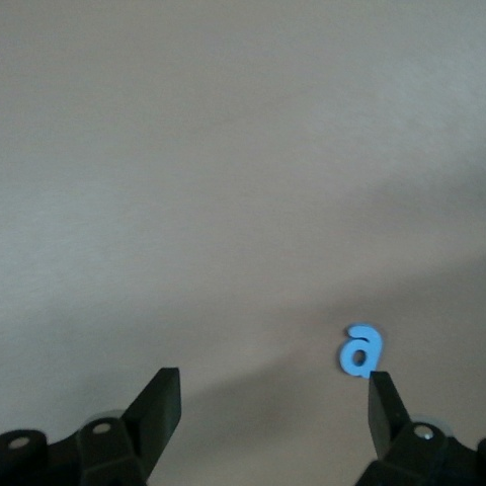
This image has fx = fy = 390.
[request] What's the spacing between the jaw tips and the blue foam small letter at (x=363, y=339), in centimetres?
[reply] 10.2 cm
